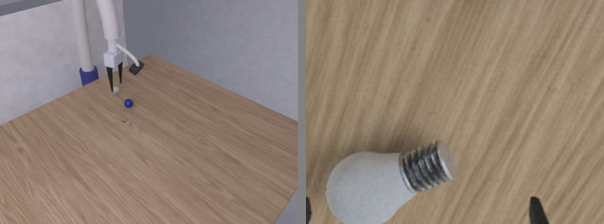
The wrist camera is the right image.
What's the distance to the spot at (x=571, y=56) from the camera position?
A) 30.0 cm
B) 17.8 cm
B)
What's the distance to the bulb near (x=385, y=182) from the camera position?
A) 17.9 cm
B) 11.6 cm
A)
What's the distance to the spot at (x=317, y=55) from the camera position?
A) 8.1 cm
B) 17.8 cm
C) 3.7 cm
B)
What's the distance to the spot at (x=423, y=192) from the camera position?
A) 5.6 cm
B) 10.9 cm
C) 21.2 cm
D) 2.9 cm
C)
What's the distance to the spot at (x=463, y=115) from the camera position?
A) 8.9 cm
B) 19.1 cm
B)
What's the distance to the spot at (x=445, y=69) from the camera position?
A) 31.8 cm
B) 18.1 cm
B)
